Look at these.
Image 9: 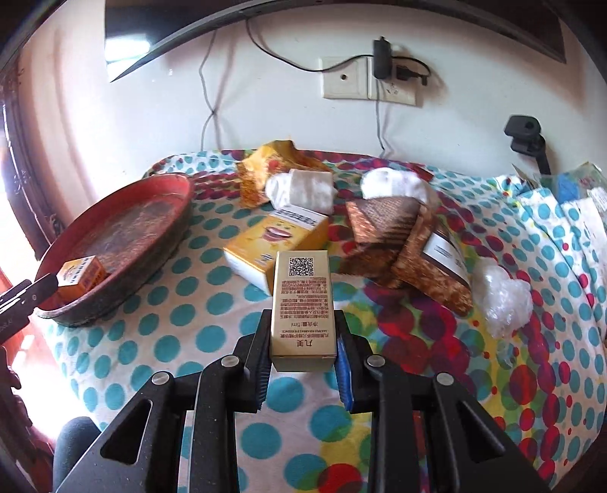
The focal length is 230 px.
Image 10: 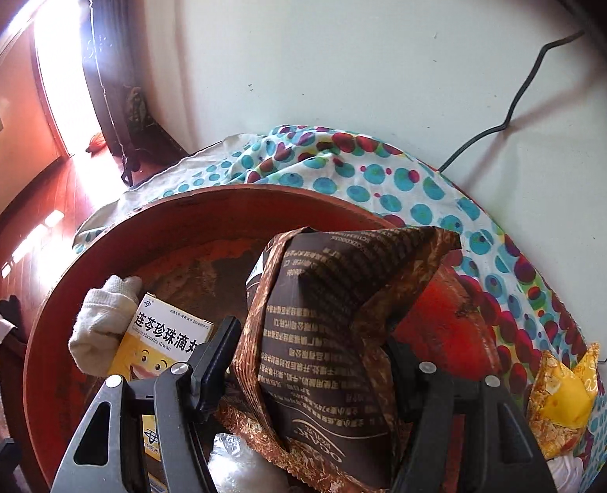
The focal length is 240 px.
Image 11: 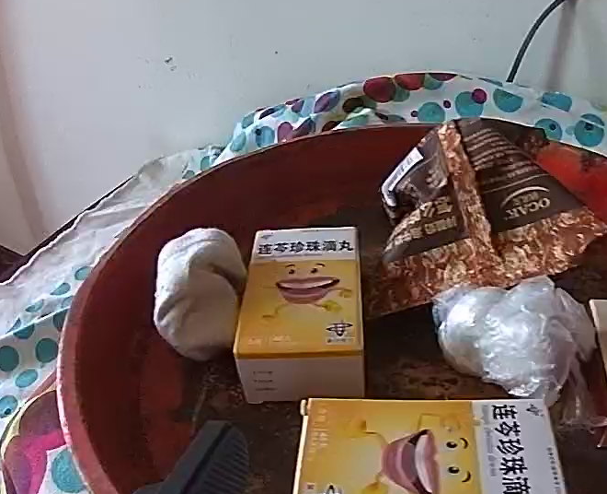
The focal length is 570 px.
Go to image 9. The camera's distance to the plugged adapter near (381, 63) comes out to 25cm.
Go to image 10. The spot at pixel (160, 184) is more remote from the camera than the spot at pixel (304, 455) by 38cm.
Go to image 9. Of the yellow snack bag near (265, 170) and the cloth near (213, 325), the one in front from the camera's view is the cloth.
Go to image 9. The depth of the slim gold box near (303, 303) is 11cm.
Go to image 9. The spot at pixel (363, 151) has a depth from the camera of 41cm.
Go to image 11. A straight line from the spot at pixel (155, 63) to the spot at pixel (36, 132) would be 40cm long.
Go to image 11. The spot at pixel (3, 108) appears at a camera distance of 101cm.
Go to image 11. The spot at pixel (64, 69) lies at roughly 84cm from the camera.
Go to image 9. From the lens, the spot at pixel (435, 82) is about 27cm away.
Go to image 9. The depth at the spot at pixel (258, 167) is 30cm.
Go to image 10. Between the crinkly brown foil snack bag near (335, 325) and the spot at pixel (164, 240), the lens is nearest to the crinkly brown foil snack bag near (335, 325).
